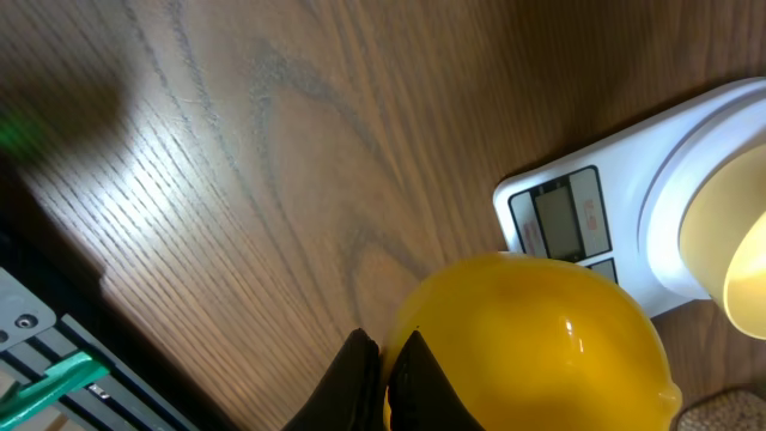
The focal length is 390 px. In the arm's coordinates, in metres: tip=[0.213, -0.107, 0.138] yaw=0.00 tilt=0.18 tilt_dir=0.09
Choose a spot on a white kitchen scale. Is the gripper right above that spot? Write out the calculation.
White kitchen scale: at (591, 211)
Spot straight below the gripper: (339, 165)
Error right in the image: about 0.154 m
Error up in the image: about -0.028 m
Image right, in the arm's axes = (cos(yaw), sin(yaw)) = (cos(0.00), sin(0.00)) = (1.000, 0.000)
Image up, in the arm's axes = (-sin(yaw), cos(yaw)) = (0.000, 1.000)
Move = error right * image right + error up * image up = 0.154 * (1.000, 0.000) + (-0.028) * (0.000, 1.000) = (0.154, -0.028) m
Target = tip + move = (0.213, -0.107) + (0.154, -0.028) = (0.367, -0.135) m
Length of the move = sqrt(0.154^2 + (-0.028)^2) = 0.157 m
Lined up (within 0.02 m)? 0.157 >= 0.02, so no
